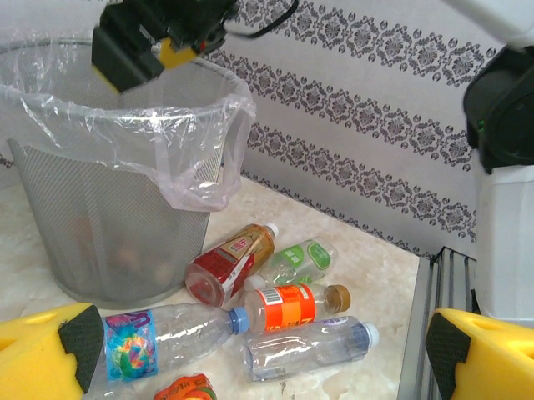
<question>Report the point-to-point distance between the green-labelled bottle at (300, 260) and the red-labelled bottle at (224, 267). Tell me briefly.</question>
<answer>roughly 0.12 meters</answer>
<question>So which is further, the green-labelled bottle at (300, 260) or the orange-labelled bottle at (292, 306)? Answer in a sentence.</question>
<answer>The green-labelled bottle, it's more distant.</answer>
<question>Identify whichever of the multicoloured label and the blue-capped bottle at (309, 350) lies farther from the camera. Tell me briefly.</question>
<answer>the blue-capped bottle</answer>
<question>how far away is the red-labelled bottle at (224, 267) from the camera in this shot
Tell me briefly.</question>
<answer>Approximately 0.44 meters.</answer>
